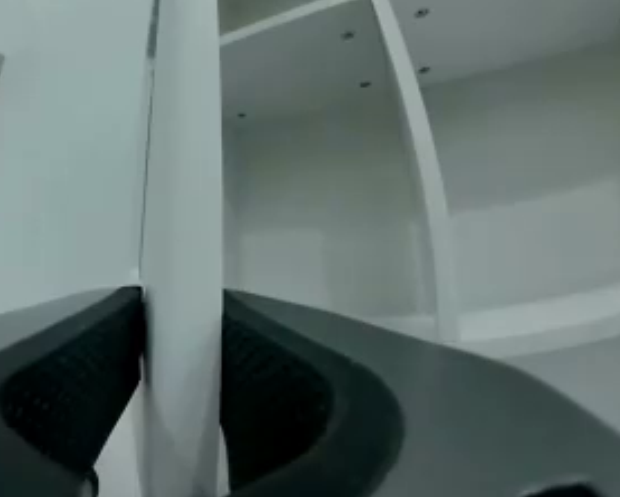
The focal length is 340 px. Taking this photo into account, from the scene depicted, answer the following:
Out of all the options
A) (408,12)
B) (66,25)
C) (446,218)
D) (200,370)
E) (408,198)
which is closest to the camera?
(200,370)

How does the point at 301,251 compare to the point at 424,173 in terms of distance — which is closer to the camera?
the point at 424,173

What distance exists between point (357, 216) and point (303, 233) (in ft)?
0.27

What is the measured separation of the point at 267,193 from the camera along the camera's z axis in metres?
0.55

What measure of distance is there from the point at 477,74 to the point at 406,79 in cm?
29.4

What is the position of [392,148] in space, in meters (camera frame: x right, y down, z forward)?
(0.123, -0.136, 0.495)

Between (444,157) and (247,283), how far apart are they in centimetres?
34.5

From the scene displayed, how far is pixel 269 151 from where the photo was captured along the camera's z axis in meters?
0.55

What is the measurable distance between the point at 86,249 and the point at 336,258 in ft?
1.86

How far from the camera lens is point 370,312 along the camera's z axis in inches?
19.73

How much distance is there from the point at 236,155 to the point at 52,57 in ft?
3.16

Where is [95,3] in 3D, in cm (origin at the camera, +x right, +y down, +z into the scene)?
(-68.5, -80.8, 76.9)

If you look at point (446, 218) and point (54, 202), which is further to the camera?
point (54, 202)

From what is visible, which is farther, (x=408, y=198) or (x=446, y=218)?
(x=408, y=198)

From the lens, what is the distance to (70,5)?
2.718ft

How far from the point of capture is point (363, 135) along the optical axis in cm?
50.6

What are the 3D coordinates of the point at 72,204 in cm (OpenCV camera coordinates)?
(-58.5, -7.8, 71.4)

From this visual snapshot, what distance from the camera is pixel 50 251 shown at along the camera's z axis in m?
0.73

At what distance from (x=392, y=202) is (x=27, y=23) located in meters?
1.75

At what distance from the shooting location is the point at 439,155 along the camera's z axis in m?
0.50

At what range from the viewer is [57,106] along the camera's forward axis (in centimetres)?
78.0

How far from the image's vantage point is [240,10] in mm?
574

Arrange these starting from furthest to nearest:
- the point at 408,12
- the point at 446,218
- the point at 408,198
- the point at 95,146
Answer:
the point at 95,146 → the point at 408,198 → the point at 408,12 → the point at 446,218
